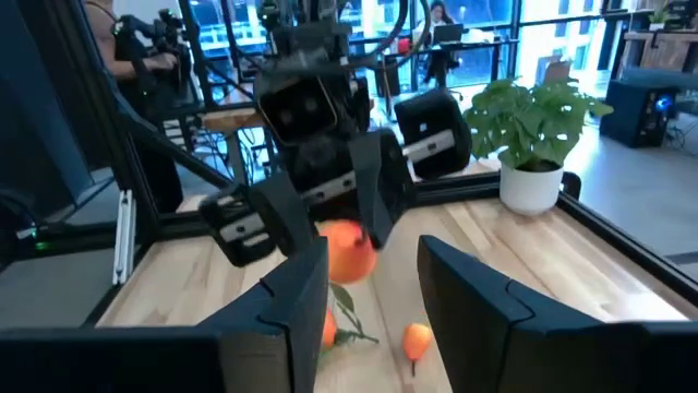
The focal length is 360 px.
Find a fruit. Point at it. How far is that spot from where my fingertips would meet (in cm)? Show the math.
Where the fingertips would meet: pixel (381, 254), depth: about 10.9 cm
Fruit: pixel (352, 255), depth: about 16.3 cm
Forward = object depth - fingertip depth = 16.3 - 10.9 = 5.4 cm
Right of the fingertips: about -0.8 cm
Down from the fingertips: about 1.0 cm
Straight-line distance = sqrt(forward^2 + right^2 + down^2) = sqrt(5.4^2 + (-0.8)^2 + 1.0^2) = 5.5 cm
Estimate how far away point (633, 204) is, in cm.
214.6
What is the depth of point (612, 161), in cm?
273.2
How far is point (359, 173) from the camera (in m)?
0.203
